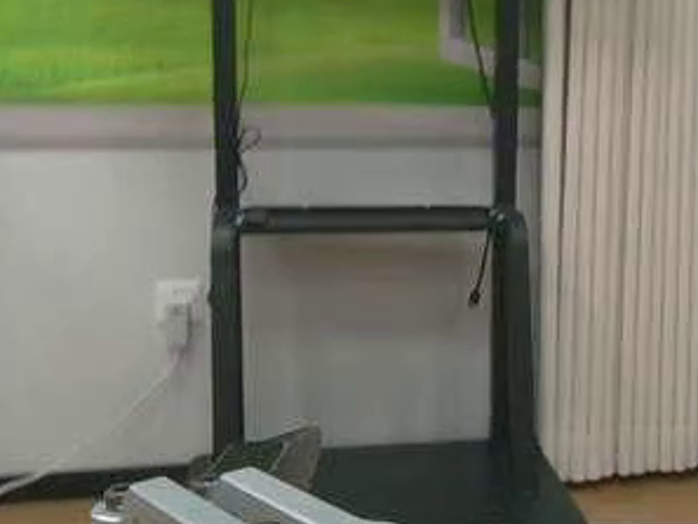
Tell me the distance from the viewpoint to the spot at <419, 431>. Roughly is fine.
1.97 m

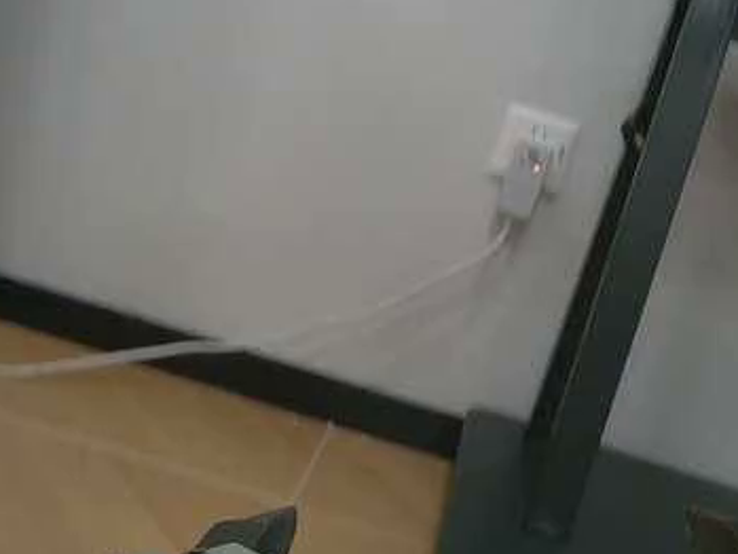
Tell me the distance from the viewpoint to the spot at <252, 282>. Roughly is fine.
1.03 m

